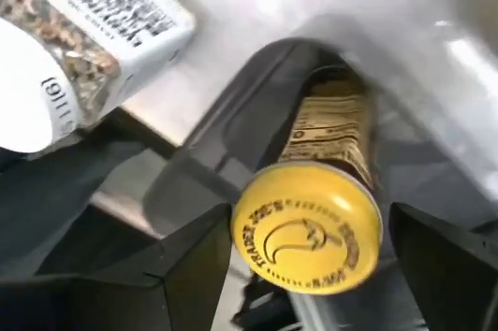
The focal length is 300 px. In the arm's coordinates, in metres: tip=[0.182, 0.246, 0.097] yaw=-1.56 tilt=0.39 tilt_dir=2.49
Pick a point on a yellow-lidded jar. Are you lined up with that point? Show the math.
Yellow-lidded jar: at (306, 240)
Where the gripper would land: (314, 214)
Gap right in the picture ≈ 0.000 m
Gap up in the picture ≈ 0.007 m, ignoring height (the point only appears below the landing spot because of the viewpoint)
Picture right, in the arm's axes = (cos(yaw), sin(yaw)) = (cos(-1.56), sin(-1.56)) = (0.011, -1.000)
Picture up, in the arm's axes = (-sin(yaw), cos(yaw)) = (1.000, 0.011)
Move = gap right * picture right + gap up * picture up = 0.000 * (0.011, -1.000) + 0.007 * (1.000, 0.011) = (0.007, 0.000) m
Target = tip + move = (0.182, 0.246) + (0.007, 0.000) = (0.189, 0.246) m
Length of the move = sqrt(0.007^2 + 0.000^2) = 0.007 m
Lined up (within 0.02 m)? 0.007 < 0.02, so yes
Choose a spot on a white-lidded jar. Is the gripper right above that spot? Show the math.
White-lidded jar: at (46, 61)
Where the gripper would land: (314, 214)
Gap right in the picture ≈ -0.086 m
Gap up in the picture ≈ 0.049 m
Picture right, in the arm's axes = (cos(yaw), sin(yaw)) = (cos(-1.56), sin(-1.56)) = (0.011, -1.000)
Picture up, in the arm's axes = (-sin(yaw), cos(yaw)) = (1.000, 0.011)
Move = gap right * picture right + gap up * picture up = -0.086 * (0.011, -1.000) + 0.049 * (1.000, 0.011) = (0.048, 0.087) m
Target = tip + move = (0.182, 0.246) + (0.048, 0.087) = (0.230, 0.333) m
Length of the move = sqrt(0.048^2 + 0.087^2) = 0.099 m
Lined up (within 0.02 m)? 0.099 >= 0.02, so no
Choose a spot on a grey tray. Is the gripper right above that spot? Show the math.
Grey tray: at (214, 153)
Where the gripper would land: (314, 214)
Gap right in the picture ≈ -0.092 m
Gap up in the picture ≈ -0.057 m, ignoring height (the point only appears above the landing spot because of the viewpoint)
Picture right, in the arm's axes = (cos(yaw), sin(yaw)) = (cos(-1.56), sin(-1.56)) = (0.011, -1.000)
Picture up, in the arm's axes = (-sin(yaw), cos(yaw)) = (1.000, 0.011)
Move = gap right * picture right + gap up * picture up = -0.092 * (0.011, -1.000) + (-0.057) * (1.000, 0.011) = (-0.058, 0.091) m
Target = tip + move = (0.182, 0.246) + (-0.058, 0.091) = (0.124, 0.337) m
Length of the move = sqrt((-0.058)^2 + 0.091^2) = 0.108 m
Lined up (within 0.02 m)? 0.108 >= 0.02, so no
